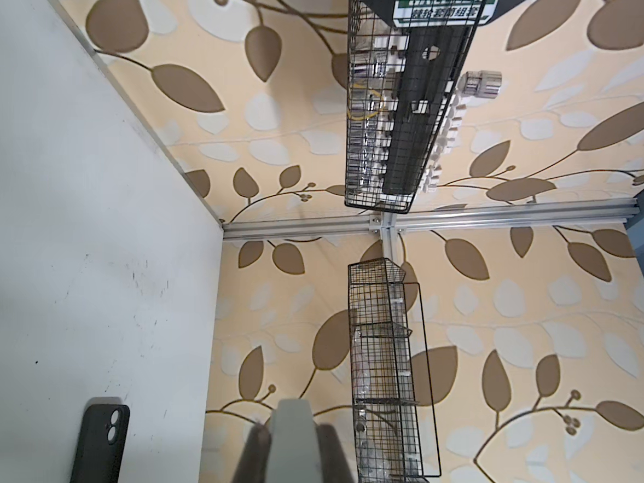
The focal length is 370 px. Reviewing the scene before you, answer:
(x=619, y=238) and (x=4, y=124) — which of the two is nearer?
(x=4, y=124)

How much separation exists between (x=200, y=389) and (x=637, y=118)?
2.928 ft

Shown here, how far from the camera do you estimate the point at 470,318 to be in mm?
827

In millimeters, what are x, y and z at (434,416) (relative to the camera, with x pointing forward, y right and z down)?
(756, 222, 328)

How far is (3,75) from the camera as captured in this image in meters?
0.320

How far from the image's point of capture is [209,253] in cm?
79.6

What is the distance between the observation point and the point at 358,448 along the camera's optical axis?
632 millimetres

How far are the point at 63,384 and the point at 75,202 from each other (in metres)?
0.190

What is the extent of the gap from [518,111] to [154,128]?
60.6 cm

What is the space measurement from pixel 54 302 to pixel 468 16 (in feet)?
1.509

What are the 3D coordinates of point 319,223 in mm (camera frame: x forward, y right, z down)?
(925, -11, -42)

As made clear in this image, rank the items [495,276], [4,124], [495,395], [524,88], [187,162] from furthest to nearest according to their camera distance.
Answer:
[495,276] > [495,395] > [187,162] > [524,88] > [4,124]

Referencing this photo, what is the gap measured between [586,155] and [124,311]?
32.90 inches

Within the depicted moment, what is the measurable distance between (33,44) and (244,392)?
2.286 ft

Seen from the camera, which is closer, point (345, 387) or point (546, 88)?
point (546, 88)

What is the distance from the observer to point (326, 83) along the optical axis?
54.5 centimetres

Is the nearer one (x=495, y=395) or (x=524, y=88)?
(x=524, y=88)

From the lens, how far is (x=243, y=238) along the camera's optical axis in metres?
0.948

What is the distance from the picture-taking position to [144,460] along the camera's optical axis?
518 mm

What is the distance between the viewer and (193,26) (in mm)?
454

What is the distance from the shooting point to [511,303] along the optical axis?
0.834 metres

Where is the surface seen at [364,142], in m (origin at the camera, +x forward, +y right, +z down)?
(0.409, 0.045, -0.102)

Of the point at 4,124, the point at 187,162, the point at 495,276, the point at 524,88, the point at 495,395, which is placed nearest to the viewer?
the point at 4,124
